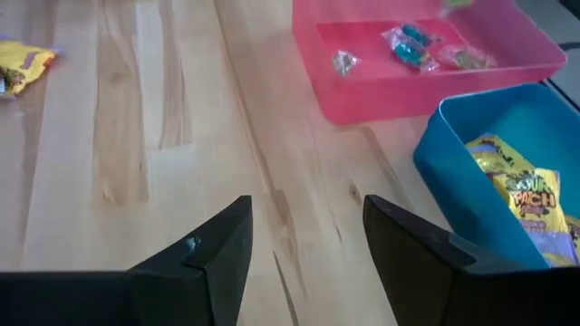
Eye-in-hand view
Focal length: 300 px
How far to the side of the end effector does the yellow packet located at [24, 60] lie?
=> left by 273 millimeters
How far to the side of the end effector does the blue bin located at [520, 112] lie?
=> right by 217 millimeters
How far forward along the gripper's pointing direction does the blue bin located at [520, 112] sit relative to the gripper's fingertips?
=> 192 millimeters
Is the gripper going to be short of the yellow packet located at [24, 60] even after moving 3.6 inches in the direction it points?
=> yes
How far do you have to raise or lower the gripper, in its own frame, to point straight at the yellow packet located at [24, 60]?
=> up by 47 millimeters
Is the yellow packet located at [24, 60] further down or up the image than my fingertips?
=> up
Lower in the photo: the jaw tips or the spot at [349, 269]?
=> the spot at [349, 269]
